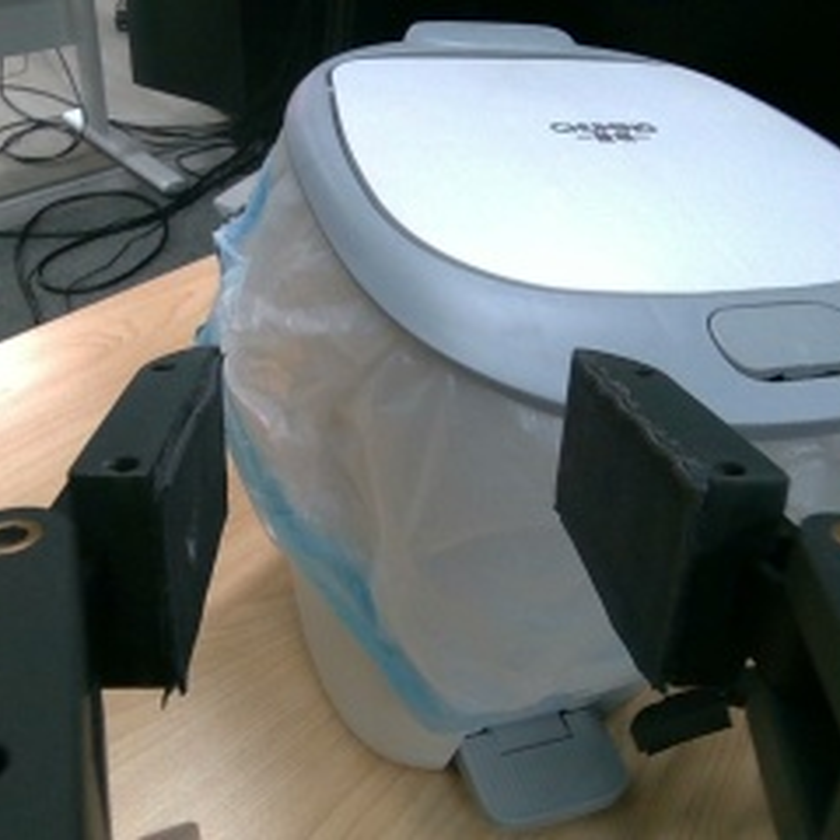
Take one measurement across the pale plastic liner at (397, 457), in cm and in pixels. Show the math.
Physical span ~ 21.2 cm
Edge pixels: (218, 237), (592, 696)
Span in pixels = sqrt((592 - 218)**2 + (696 - 237)**2) = 592 px
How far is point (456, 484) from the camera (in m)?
0.187
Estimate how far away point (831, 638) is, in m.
0.064
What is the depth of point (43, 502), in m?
0.427
